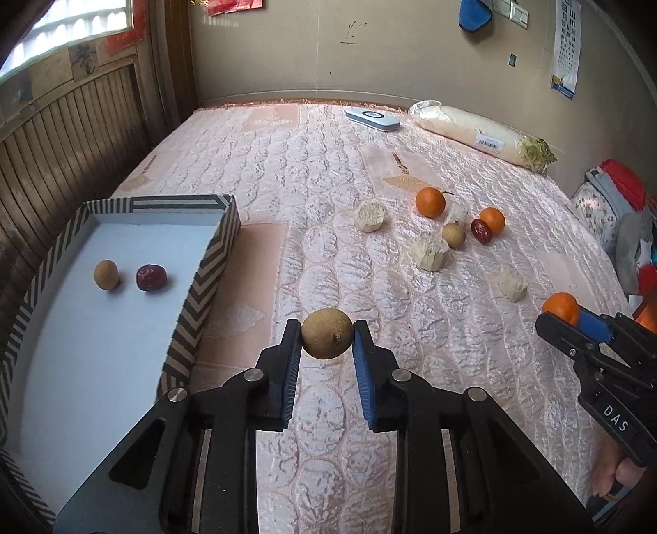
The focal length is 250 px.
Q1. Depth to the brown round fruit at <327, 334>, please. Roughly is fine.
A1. 11 centimeters

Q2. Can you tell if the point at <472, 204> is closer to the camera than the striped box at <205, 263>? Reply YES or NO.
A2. NO

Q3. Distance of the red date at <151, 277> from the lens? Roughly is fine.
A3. 17 centimeters

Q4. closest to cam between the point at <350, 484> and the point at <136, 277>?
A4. the point at <350, 484>

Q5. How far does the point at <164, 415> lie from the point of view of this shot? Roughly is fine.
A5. 5 centimeters

